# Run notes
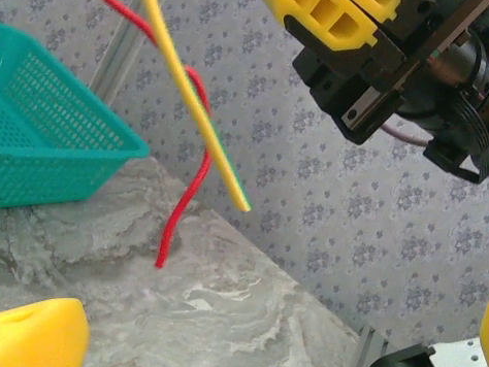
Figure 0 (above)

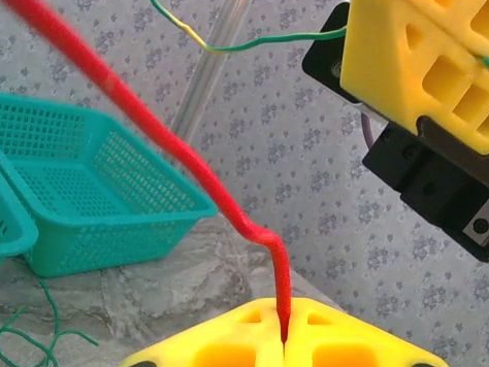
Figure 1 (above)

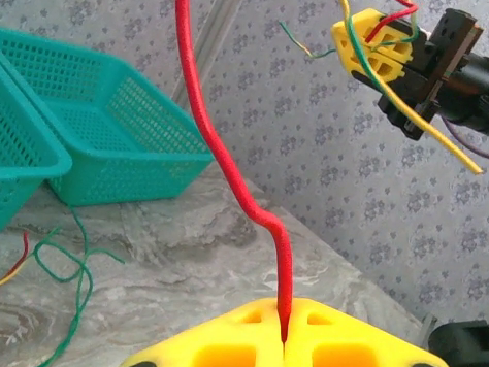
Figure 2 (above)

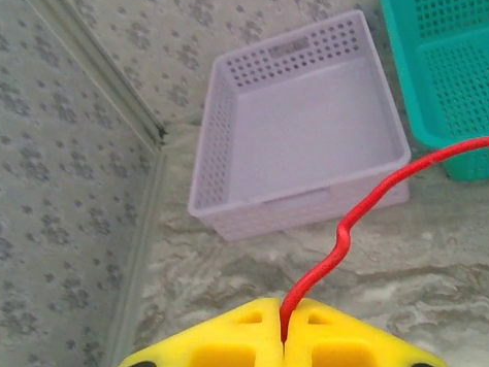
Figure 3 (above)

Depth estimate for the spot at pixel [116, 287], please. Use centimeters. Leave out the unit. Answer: 61.7
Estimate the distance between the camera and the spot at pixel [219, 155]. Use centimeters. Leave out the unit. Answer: 59.0
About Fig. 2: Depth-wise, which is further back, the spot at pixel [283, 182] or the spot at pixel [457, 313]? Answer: spot at pixel [283, 182]
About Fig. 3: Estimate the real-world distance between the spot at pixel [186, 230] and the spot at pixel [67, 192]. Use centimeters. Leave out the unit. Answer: 16.9
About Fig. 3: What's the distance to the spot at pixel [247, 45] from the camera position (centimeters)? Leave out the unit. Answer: 67.3
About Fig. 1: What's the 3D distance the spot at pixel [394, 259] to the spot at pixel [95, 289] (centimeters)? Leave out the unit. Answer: 50.0
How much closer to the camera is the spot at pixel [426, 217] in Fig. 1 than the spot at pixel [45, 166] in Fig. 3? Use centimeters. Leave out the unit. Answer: 39.0
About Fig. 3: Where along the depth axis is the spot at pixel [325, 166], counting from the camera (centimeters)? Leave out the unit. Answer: 53.9
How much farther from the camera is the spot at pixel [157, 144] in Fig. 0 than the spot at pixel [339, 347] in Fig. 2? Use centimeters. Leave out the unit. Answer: 81.1
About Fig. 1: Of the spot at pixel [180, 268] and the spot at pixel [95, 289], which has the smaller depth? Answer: spot at pixel [95, 289]
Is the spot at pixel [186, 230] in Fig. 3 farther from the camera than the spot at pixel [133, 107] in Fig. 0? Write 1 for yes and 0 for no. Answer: 0
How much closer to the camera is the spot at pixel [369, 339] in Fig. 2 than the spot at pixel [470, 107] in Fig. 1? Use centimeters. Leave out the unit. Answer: 3.9
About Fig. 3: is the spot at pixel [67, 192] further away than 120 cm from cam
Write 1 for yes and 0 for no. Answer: 0
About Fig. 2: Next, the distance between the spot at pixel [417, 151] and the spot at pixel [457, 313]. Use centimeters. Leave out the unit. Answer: 30.4
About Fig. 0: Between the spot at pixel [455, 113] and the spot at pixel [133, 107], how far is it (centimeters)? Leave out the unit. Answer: 78.5
